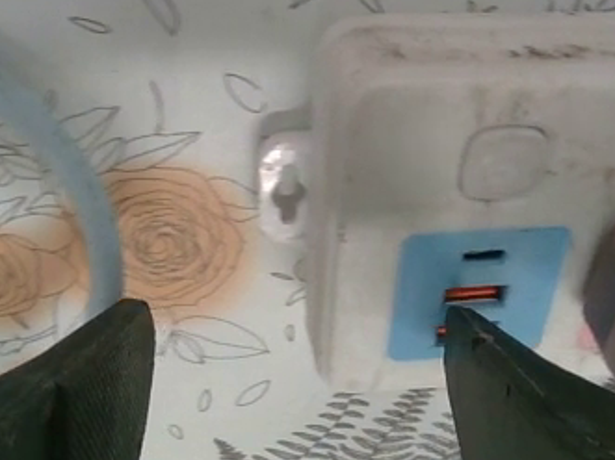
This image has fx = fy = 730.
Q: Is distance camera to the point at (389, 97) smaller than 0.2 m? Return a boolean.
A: True
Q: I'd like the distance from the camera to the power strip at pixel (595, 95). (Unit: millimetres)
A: 124 mm.
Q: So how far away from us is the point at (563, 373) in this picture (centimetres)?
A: 10.3 cm.
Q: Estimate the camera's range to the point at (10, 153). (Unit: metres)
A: 0.151 m.
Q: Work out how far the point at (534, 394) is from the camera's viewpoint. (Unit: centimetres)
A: 9.5 cm.
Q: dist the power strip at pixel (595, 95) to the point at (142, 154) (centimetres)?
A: 9.0 cm.
